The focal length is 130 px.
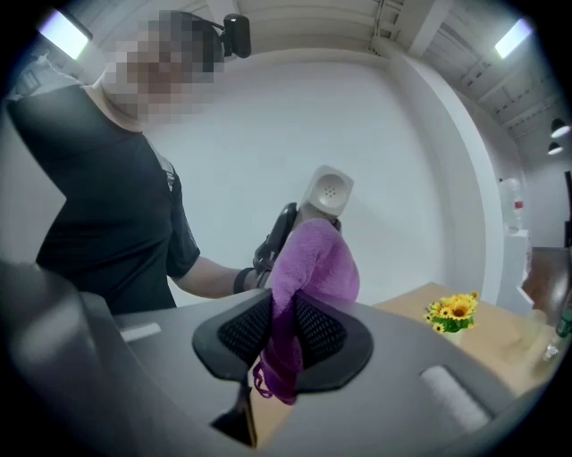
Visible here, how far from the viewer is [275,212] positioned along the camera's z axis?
2.164 ft

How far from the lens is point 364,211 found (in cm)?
64.3

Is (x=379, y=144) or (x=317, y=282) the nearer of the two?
(x=317, y=282)

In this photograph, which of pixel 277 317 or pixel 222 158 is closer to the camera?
pixel 277 317

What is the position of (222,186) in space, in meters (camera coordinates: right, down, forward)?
(-0.360, -0.223, 0.693)

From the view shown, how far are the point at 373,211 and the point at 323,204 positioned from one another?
641mm

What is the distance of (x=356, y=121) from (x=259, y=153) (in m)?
0.632

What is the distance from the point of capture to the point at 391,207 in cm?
63.0

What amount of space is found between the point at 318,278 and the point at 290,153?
71.1 centimetres

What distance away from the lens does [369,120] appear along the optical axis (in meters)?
0.657

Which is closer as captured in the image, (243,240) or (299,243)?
(299,243)

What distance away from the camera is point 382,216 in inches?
24.92

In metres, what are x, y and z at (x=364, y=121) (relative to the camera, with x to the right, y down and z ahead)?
(0.488, -0.661, 0.659)

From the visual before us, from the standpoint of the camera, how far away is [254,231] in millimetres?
662

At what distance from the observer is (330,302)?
79 millimetres

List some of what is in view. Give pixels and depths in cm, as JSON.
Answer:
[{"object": "purple cloth", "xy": [308, 268], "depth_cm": 10.5}]

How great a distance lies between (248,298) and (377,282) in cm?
78.7

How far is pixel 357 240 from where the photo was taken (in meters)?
0.639
